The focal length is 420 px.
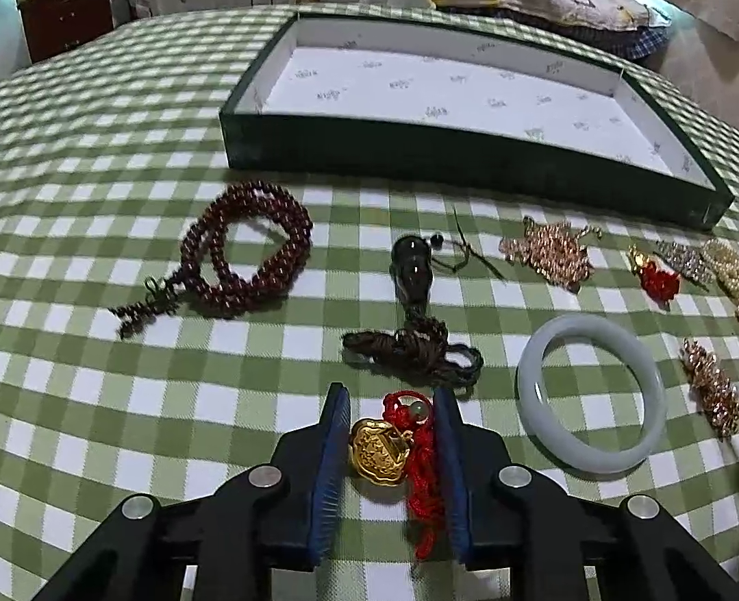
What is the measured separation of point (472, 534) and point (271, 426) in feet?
0.28

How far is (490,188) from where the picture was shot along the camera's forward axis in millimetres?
221

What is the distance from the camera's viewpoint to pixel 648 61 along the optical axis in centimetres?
127.4

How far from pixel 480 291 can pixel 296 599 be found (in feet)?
0.46

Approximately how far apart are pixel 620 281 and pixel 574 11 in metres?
0.97

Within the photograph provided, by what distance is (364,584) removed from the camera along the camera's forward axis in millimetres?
105

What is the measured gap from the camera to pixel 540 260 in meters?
0.19

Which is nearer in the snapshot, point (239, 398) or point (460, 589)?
point (460, 589)

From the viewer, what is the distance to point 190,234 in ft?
0.57

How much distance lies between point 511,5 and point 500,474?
82.7 centimetres

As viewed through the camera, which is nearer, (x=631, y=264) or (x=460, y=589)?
(x=460, y=589)

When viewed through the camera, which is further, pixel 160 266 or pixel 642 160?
pixel 642 160

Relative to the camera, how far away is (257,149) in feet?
0.67

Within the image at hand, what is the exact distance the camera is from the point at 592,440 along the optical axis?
13.8 centimetres

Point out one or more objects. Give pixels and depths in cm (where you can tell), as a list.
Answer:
- tray (461, 160): 20.7 cm
- pale bangle (591, 393)
- dark pendant (413, 269): 16.8 cm
- checked cloth (16, 365)
- beads (248, 255): 18.1 cm
- charm (377, 449): 12.0 cm

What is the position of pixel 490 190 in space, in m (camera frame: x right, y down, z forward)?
(0.067, -0.061, 0.222)

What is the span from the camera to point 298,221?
18.4 cm

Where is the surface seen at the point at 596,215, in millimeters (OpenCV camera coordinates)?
(134, -50, 221)
